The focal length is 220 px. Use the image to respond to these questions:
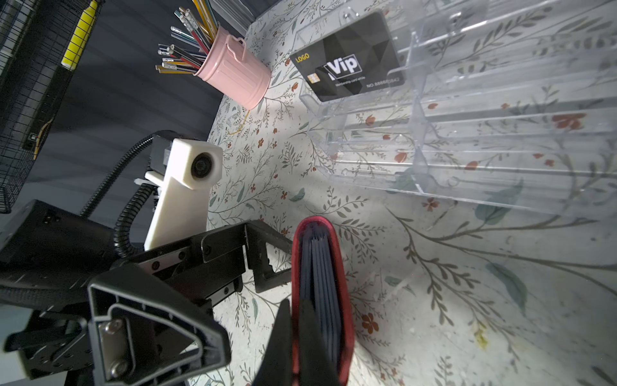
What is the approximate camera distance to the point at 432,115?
0.612 feet

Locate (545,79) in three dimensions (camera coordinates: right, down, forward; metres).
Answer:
(0.162, -0.067, 0.142)

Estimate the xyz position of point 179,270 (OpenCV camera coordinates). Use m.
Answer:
(-0.086, 0.054, 0.156)

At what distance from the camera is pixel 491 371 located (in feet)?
0.407

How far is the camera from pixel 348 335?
88 mm

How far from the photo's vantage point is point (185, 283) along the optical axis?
0.152 metres

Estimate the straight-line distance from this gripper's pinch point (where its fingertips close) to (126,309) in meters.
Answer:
0.081

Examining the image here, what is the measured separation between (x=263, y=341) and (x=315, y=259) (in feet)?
0.636

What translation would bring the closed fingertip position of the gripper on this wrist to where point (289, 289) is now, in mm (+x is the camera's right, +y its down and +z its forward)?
(-11, 54, 148)

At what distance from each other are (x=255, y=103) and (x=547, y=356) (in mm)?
453

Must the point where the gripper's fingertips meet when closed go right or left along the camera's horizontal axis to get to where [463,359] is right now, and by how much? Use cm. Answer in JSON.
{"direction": "right", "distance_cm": 10.1}

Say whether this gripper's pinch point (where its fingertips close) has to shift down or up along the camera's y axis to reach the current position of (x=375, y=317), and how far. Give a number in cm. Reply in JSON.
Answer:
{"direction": "down", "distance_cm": 4.6}

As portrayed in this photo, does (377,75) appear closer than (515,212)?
No

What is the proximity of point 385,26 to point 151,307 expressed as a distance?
0.192m

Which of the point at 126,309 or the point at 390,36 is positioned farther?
the point at 390,36

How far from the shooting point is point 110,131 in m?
0.504

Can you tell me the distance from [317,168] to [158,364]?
0.214 meters

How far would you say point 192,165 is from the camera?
0.480 ft

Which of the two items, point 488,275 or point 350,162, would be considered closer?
point 488,275

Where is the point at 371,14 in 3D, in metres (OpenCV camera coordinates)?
(0.045, -0.100, 0.132)

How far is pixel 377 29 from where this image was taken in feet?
0.450

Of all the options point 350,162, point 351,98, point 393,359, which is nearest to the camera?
point 393,359

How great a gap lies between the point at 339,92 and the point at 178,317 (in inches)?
7.62

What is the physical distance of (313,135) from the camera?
11.31 inches

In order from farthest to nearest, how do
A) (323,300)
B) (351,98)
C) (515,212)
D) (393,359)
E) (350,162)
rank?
(350,162) → (351,98) → (393,359) → (515,212) → (323,300)

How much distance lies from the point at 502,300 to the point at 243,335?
10.51 inches

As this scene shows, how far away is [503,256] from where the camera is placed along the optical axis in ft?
0.438
